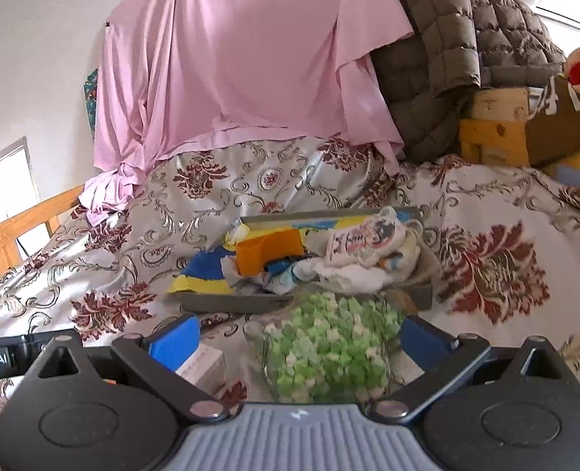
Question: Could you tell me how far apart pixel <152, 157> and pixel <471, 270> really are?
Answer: As the crow flies, pixel <152, 157> to pixel <471, 270> is 102.7 cm.

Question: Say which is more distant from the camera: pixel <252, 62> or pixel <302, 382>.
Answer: Looking at pixel <252, 62> and pixel <302, 382>, the one further back is pixel <252, 62>.

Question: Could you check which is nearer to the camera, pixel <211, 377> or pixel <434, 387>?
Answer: Of the two, pixel <211, 377> and pixel <434, 387>, the one nearest the camera is pixel <434, 387>.

